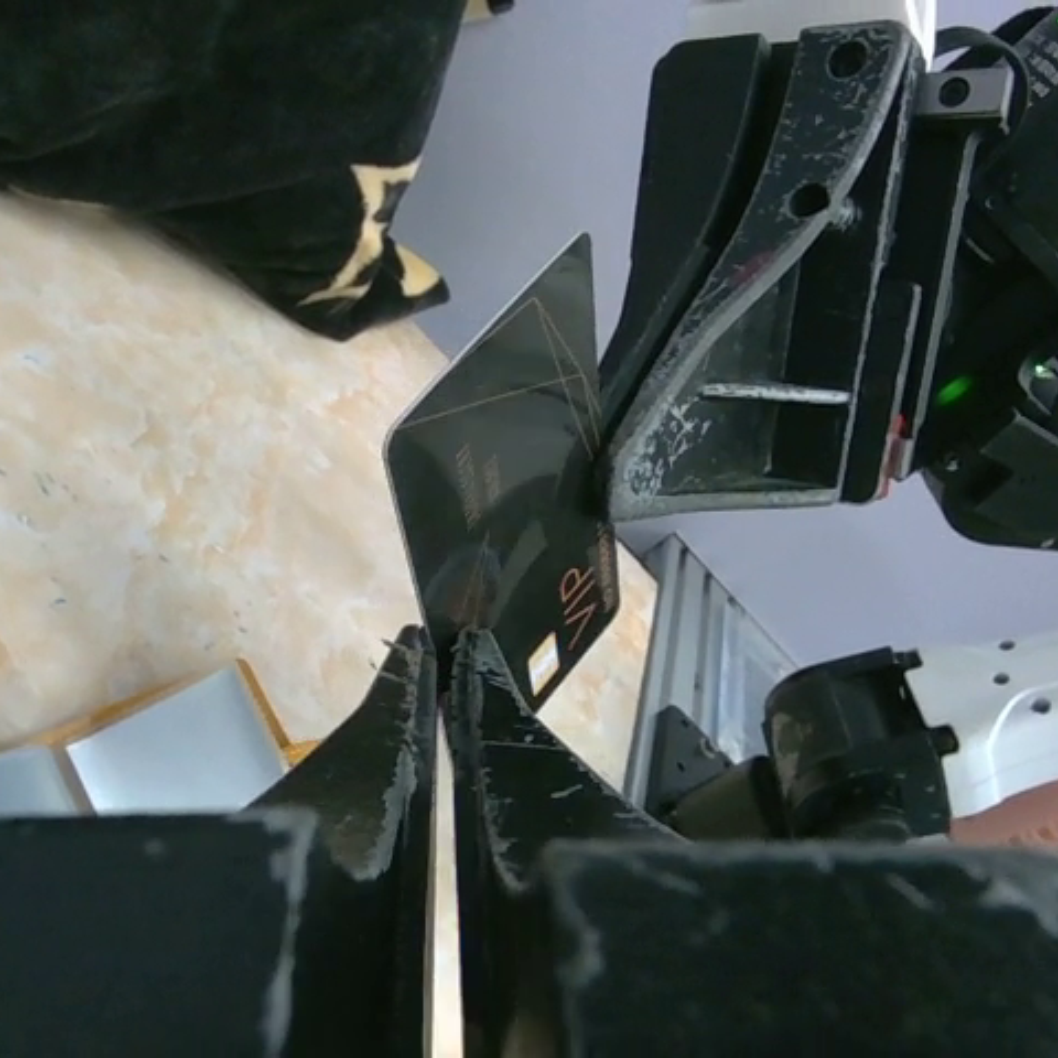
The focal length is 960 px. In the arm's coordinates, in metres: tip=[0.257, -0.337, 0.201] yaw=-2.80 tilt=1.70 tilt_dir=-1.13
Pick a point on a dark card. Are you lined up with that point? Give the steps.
Dark card: pixel (497, 441)
Where the gripper would land if lowered vertically: (445, 652)
Error right in the picture ≈ -0.014 m (measured parallel to the ground, though from here the point appears right of the landing spot)
Error up in the picture ≈ 0.011 m
Picture right, in the arm's axes = (cos(yaw), sin(yaw)) = (cos(-2.80), sin(-2.80)) = (-0.942, -0.335)
Picture up, in the arm's axes = (-sin(yaw), cos(yaw)) = (0.335, -0.942)
Move = error right * picture right + error up * picture up = -0.014 * (-0.942, -0.335) + 0.011 * (0.335, -0.942) = (0.017, -0.006) m
New position = tip + move = (0.257, -0.337) + (0.017, -0.006) = (0.274, -0.343) m
Length of the move = sqrt(0.017^2 + (-0.006)^2) = 0.018 m
Lined up (within 0.02 m)? 0.018 < 0.02, so yes
